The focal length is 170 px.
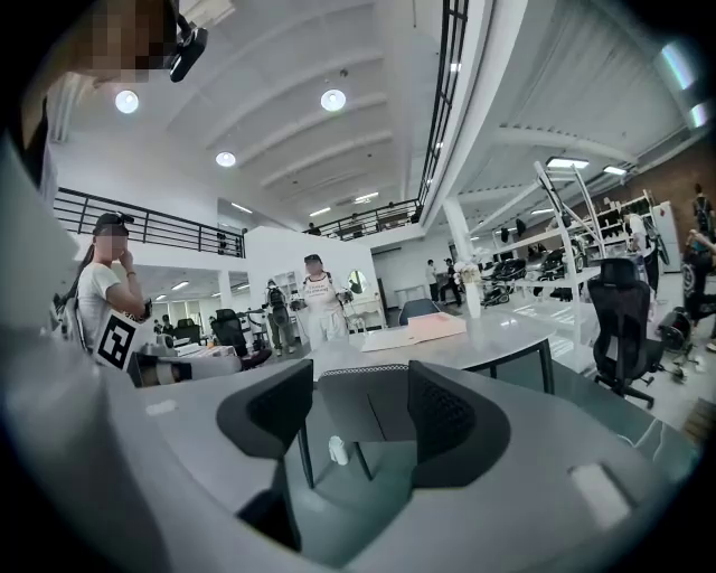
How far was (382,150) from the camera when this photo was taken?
5.727 meters

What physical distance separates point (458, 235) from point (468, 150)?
152.2cm

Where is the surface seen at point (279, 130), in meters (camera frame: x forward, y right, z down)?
(3.990, -2.492, -4.694)

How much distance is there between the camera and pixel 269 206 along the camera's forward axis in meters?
6.969

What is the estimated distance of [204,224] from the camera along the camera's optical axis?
372.6cm

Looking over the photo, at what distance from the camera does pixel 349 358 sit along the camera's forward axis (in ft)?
2.487

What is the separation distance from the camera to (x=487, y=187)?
9.785 ft

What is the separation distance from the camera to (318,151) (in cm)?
530.9

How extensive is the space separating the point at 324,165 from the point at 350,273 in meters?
5.025

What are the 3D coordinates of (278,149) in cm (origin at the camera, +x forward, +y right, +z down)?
(471.6, -280.8, -454.9)

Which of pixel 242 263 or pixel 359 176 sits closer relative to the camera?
pixel 242 263

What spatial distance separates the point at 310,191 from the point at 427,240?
5.832 metres

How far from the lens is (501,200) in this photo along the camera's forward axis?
10.740ft

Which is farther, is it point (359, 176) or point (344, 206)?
point (344, 206)

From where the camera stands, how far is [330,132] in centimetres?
459.5

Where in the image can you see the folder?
[431,328]

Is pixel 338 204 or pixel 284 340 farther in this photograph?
pixel 338 204

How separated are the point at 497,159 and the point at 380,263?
4668 millimetres
